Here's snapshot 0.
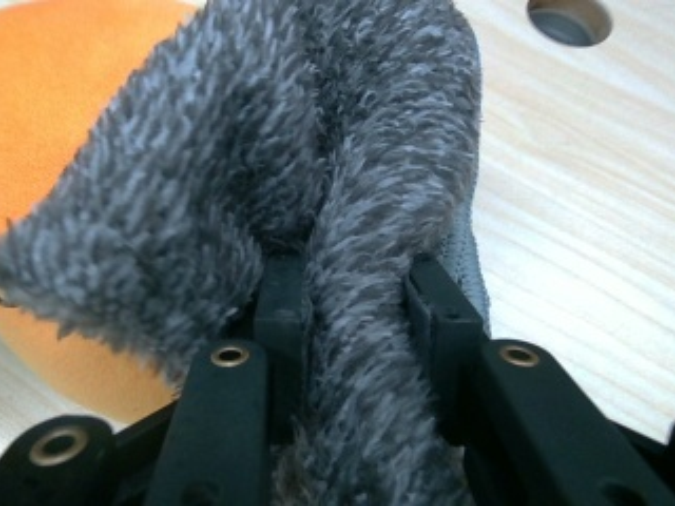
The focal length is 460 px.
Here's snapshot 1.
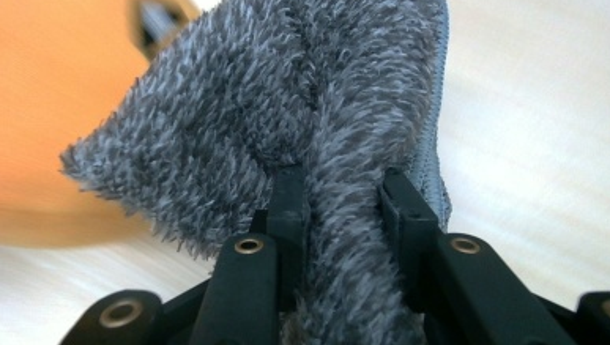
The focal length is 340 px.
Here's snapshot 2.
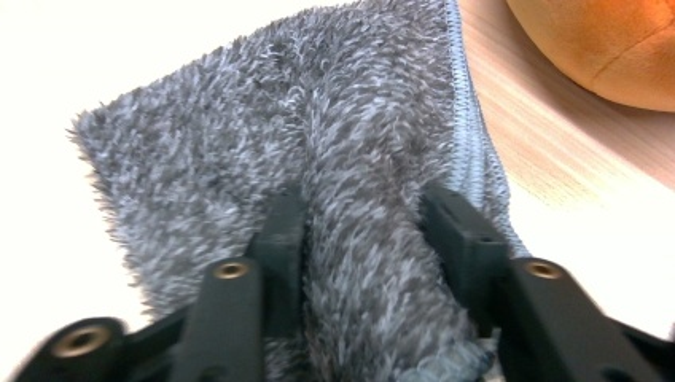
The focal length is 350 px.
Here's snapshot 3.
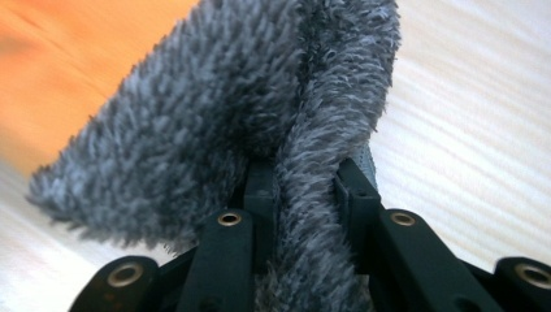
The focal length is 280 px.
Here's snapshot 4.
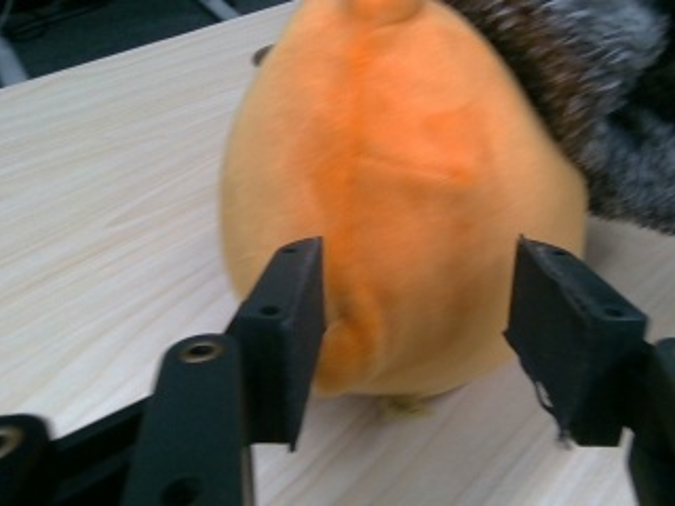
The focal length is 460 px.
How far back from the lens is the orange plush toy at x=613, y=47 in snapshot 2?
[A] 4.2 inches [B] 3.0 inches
A
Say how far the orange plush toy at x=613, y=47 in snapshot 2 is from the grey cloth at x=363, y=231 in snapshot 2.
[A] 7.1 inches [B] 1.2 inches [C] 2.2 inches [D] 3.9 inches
D
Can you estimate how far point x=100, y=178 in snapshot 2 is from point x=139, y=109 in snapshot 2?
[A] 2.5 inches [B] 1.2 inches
B
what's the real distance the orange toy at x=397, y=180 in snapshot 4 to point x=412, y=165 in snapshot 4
0.2 inches
